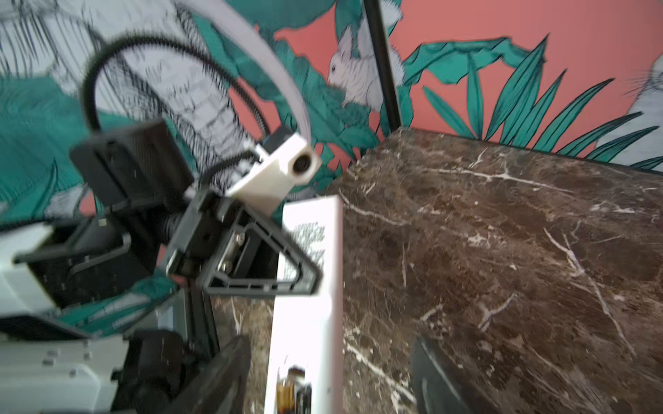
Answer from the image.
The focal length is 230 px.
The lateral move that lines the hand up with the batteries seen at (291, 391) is two centimetres left.
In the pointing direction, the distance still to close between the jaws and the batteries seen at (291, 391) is two centimetres.
